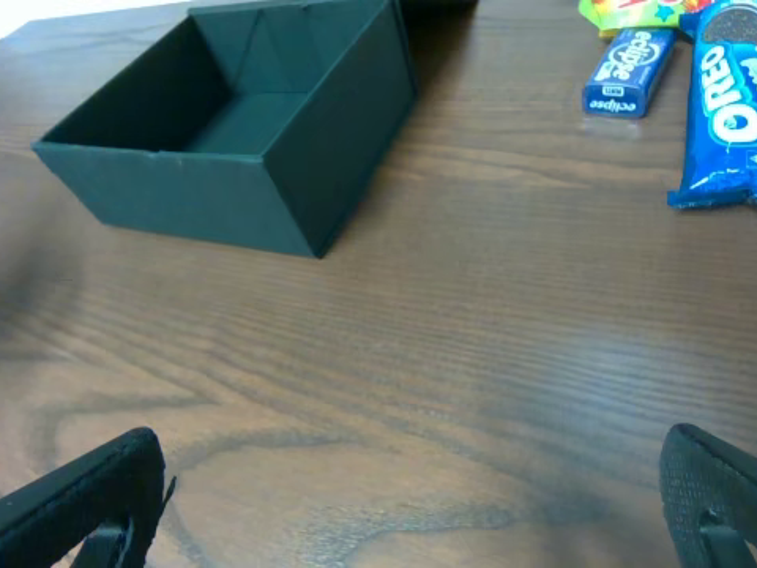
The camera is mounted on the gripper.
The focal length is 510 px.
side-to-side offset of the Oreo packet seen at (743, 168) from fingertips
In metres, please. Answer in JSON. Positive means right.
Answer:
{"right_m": 0.161}
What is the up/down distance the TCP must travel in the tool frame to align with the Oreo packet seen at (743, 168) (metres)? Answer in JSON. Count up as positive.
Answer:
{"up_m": 0.020}
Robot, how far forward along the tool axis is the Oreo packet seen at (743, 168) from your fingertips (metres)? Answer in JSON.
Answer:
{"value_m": 0.172}
